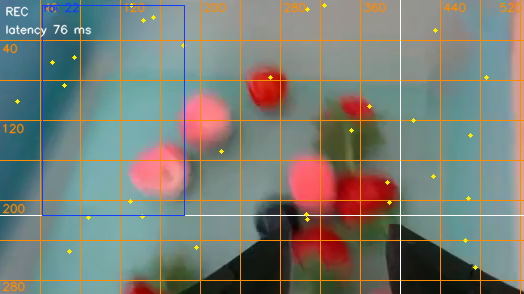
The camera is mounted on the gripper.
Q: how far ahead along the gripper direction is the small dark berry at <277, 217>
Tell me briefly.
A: About 0.054 m, forward only.
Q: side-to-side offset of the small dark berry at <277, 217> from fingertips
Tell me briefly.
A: Probably 0.028 m to the left.
